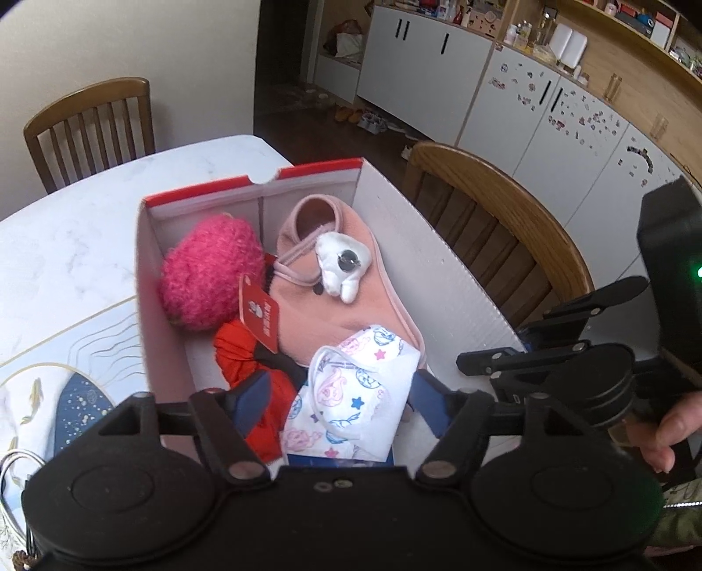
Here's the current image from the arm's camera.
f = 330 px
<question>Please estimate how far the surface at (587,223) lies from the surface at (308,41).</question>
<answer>About 2.60 m.</answer>
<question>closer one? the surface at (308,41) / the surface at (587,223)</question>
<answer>The surface at (587,223).</answer>
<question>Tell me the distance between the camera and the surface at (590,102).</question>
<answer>About 0.98 m.</answer>
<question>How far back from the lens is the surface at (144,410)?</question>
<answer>About 0.08 m.</answer>
